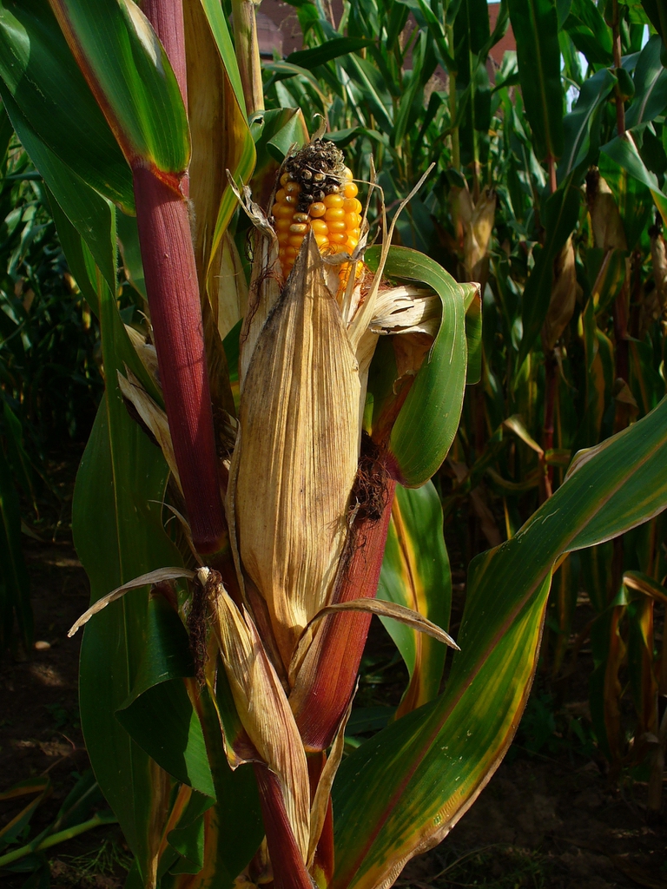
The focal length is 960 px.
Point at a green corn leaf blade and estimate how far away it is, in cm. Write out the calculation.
Position in the image: (108, 565)
Edges: (112, 223), (143, 872)
Span in the image = √((143 - 112)² + (872 - 223)²) = 650 px
Real span ≈ 34.8 cm
Distance from the camera = focal length × real span / span in the image = 960 × 34.8 / 650 = 51.4 cm
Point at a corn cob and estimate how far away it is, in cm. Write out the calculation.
Position in the image: (317, 205)
Edges: (319, 139), (341, 281)
Span in the image = √((341 - 319)² + (281 - 139)²) = 144 px
Real span ≈ 6.4 cm
Distance from the camera = focal length × real span / span in the image = 960 × 6.4 / 144 = 42.7 cm
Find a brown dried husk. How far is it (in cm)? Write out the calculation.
Position in the image: (295, 452)
Edges: (285, 666), (309, 235)
Span in the image = √((309 - 285)² + (666 - 235)²) = 432 px
Real span ≈ 18.7 cm
Distance from the camera = focal length × real span / span in the image = 960 × 18.7 / 432 = 41.6 cm
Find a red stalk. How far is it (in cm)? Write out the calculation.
Position in the image: (181, 350)
Edges: (151, 172), (210, 550)
Span in the image = √((210 - 151)² + (550 - 172)²) = 383 px
Real span ≈ 16.0 cm
Distance from the camera = focal length × real span / span in the image = 960 × 16.0 / 383 = 40.1 cm
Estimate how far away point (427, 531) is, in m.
0.61
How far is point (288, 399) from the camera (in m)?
0.41
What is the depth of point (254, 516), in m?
0.41
